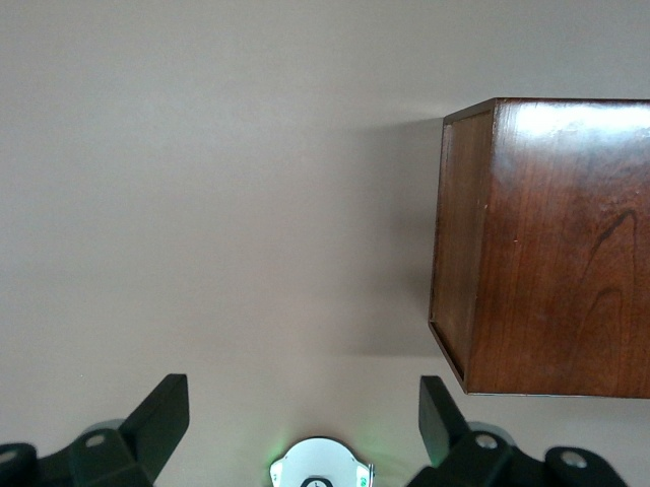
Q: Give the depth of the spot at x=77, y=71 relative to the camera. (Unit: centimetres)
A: 60.9 centimetres
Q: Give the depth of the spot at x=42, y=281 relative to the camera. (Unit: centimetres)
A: 68.7 centimetres
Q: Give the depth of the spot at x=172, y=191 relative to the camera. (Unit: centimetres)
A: 64.7 centimetres
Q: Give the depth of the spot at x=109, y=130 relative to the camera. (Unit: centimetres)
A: 62.8 centimetres
